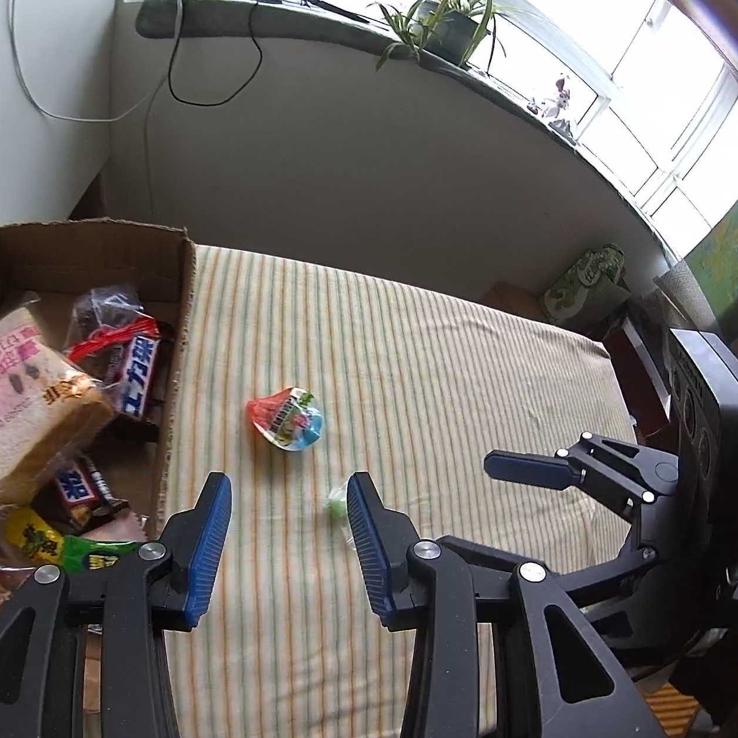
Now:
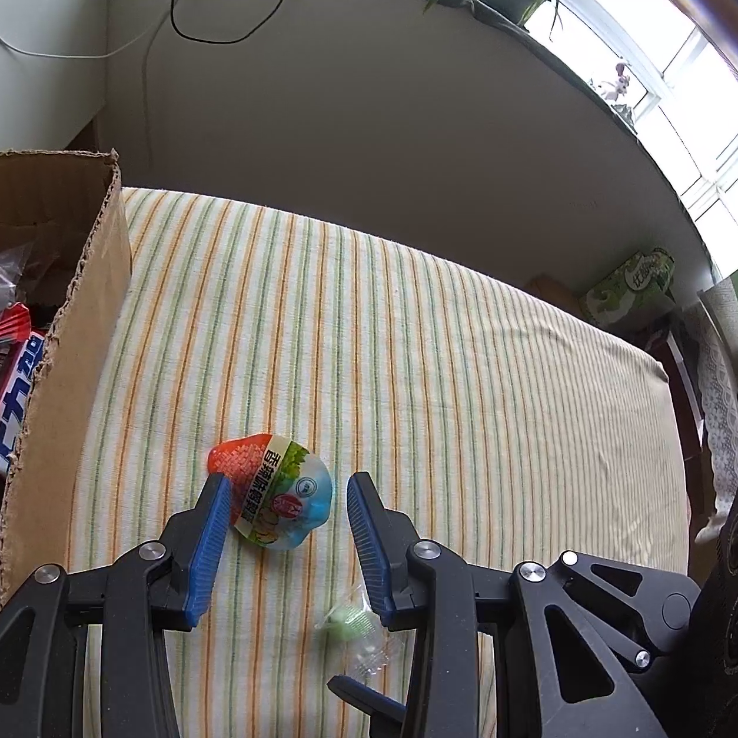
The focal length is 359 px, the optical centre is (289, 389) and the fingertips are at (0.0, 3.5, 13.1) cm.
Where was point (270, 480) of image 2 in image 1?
[290, 409]
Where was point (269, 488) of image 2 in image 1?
[290, 412]
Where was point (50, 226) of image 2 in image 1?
[132, 270]
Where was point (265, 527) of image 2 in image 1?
[285, 434]
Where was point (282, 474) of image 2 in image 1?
[297, 406]
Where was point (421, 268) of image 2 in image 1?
[372, 289]
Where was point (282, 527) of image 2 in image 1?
[296, 434]
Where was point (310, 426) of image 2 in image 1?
[306, 388]
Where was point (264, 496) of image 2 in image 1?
[287, 416]
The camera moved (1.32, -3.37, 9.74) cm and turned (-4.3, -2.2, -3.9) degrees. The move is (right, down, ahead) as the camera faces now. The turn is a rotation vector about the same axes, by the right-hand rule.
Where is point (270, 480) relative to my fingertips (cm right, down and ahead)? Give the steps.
Same point in image 1: (290, 409)
Lens distortion: small
Without the rotation = (290, 409) rotated by (4.3, 2.2, 3.9) degrees = (303, 383)
Parallax in y = 383 - 480 = -97 px
Pixels from centre = 383 - 389 = -6 px
Depth = (focal length × move down - pixels from centre × move ahead) / parallax = (359 × (-3.37) - (-6) × 9.74) / (-97) = (-1209.83 - (-58.44)) / (-97) = -1151.39 / (-97) = 11.9 cm
Right of the camera = (x - centre x) × depth / focal length = (270 - 289) × 11.9 / 359 = -0.6 cm
Down from the camera = (y - centre y) × depth / focal length = (480 - 389) × 11.9 / 359 = 3.0 cm
Offset = (right, down, depth) - fingertips = (-0.6, 3.0, 11.9) - (0.0, 3.5, 13.1) = (-0.6, -0.5, -1.2) cm
Between the fingers? yes
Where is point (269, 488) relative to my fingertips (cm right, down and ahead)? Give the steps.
Same point in image 1: (290, 412)
Lens distortion: small
Without the rotation = (290, 412) rotated by (4.3, 2.2, 3.9) degrees = (303, 386)
Parallax in y = 386 - 488 = -102 px
Pixels from centre = 386 - 389 = -3 px
Depth = (focal length × move down - pixels from centre × move ahead) / parallax = (359 × (-3.37) - (-3) × 9.74) / (-102) = (-1209.83 - (-29.22)) / (-102) = -1180.61 / (-102) = 11.6 cm
Right of the camera = (x - centre x) × depth / focal length = (269 - 289) × 11.6 / 359 = -0.6 cm
Down from the camera = (y - centre y) × depth / focal length = (488 - 389) × 11.6 / 359 = 3.2 cm
Offset = (right, down, depth) - fingertips = (-0.6, 3.2, 11.6) - (0.0, 3.5, 13.1) = (-0.6, -0.3, -1.5) cm
Between the fingers? yes
